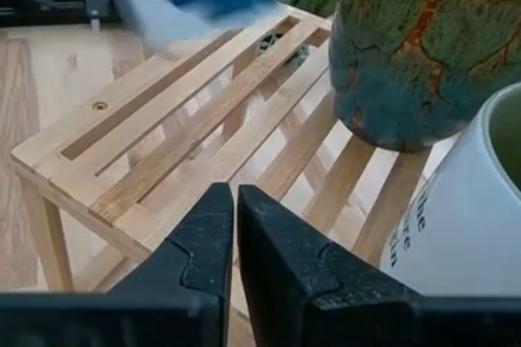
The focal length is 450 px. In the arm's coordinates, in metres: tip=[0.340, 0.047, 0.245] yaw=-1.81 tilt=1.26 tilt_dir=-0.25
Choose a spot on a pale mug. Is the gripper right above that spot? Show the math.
Pale mug: pixel (513, 228)
Where the gripper would land: below the picture
Gap right in the picture ≈ 0.073 m
Gap up in the picture ≈ 0.001 m
Picture right, in the arm's axes = (cos(yaw), sin(yaw)) = (cos(-1.81), sin(-1.81)) = (-0.237, -0.972)
Picture up, in the arm's axes = (-sin(yaw), cos(yaw)) = (0.972, -0.237)
Move = gap right · picture right + gap up · picture up = 0.073 · (-0.237, -0.972) + 0.001 · (0.972, -0.237) = (-0.016, -0.071) m
Target = tip + move = (0.340, 0.047) + (-0.016, -0.071) = (0.324, -0.024) m
Distance to move = √((-0.016)² + (-0.071)²) = 0.073 m
Lined up (within 0.02 m)? 0.073 ≥ 0.02, so no
